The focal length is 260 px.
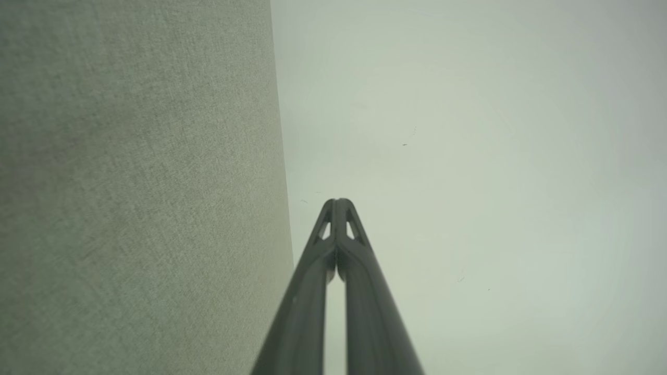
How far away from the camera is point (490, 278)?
669mm

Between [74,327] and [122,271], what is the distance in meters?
0.028

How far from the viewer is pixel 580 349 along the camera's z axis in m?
0.715

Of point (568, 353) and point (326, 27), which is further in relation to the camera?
point (568, 353)

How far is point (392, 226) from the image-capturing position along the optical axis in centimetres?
64.9

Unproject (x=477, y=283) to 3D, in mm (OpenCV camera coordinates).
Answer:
(396, 280, 681)

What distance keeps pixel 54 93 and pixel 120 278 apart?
87 mm

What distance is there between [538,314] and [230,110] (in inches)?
36.36

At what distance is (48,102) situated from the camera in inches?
3.31

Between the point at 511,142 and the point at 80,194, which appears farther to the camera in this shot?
the point at 511,142

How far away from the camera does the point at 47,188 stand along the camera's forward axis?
0.289 feet

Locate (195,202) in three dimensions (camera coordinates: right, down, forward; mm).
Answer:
(-90, 15, 169)

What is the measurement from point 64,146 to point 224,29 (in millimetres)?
131

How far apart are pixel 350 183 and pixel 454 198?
0.812ft

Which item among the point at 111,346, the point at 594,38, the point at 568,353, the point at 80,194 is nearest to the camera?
the point at 80,194

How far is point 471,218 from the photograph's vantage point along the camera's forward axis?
60.7 cm

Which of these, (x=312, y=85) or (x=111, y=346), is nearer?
(x=111, y=346)

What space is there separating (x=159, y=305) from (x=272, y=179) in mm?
192

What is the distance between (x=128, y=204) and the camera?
0.121 m

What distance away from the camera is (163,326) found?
0.507 feet

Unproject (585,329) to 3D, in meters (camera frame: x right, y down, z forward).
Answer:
(0.725, 0.427, 0.679)

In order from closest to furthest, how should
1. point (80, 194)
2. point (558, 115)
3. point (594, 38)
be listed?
point (80, 194)
point (594, 38)
point (558, 115)

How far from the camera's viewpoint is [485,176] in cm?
55.4
